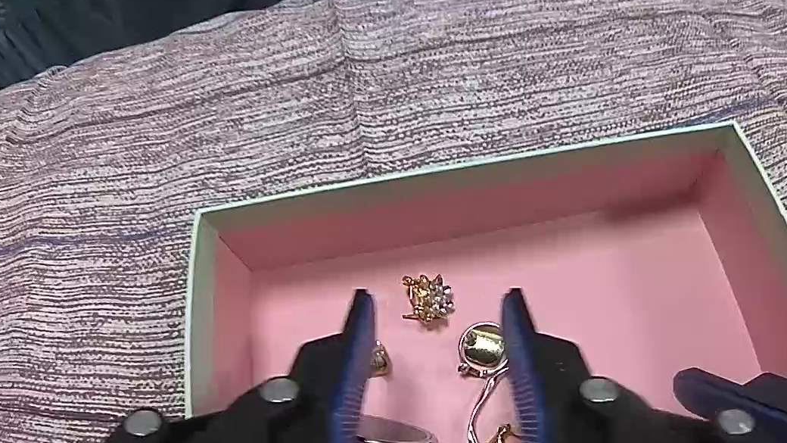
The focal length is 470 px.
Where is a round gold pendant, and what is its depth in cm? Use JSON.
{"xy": [483, 346], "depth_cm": 15.5}
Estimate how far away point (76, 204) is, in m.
0.183
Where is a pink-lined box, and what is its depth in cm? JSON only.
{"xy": [460, 170], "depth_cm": 14.2}
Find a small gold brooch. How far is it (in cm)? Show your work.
Pixel: (427, 299)
Endpoints: (428, 275), (429, 323)
Span in pixels = √((429 − 428)² + (323 − 275)²) = 48 px
True span ≈ 1.7 cm
Distance from the camera = focal length × true span / span in pixels = 470 × 1.7 / 48 = 16.6 cm
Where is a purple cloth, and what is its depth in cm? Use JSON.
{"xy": [362, 72], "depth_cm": 23.2}
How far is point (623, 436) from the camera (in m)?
0.066
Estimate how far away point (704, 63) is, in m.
0.231
